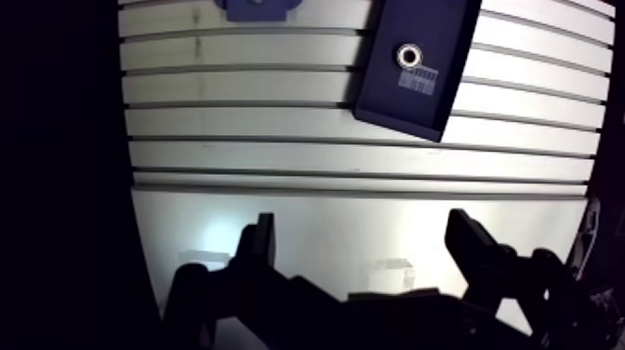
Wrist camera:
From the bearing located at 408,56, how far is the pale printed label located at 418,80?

Around 4cm.

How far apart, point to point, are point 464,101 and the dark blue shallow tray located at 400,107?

Around 10cm.

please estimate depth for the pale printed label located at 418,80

Around 45cm.

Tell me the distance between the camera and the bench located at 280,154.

Around 50cm.

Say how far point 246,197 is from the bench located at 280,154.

Around 8cm.

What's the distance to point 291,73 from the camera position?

Around 46cm.

